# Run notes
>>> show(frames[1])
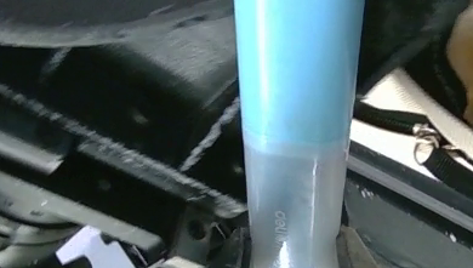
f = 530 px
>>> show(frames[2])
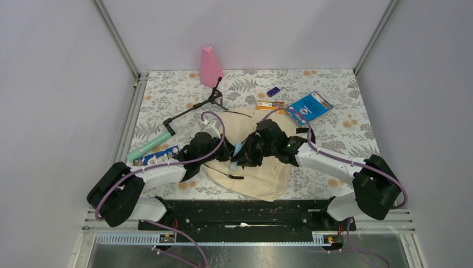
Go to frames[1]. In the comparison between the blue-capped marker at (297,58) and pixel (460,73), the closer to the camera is the blue-capped marker at (297,58).
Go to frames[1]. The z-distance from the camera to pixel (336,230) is 13 cm.
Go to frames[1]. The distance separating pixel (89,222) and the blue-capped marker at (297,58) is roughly 8 cm.
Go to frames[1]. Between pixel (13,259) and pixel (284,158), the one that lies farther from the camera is pixel (13,259).
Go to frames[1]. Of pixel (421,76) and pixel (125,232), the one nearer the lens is pixel (125,232).
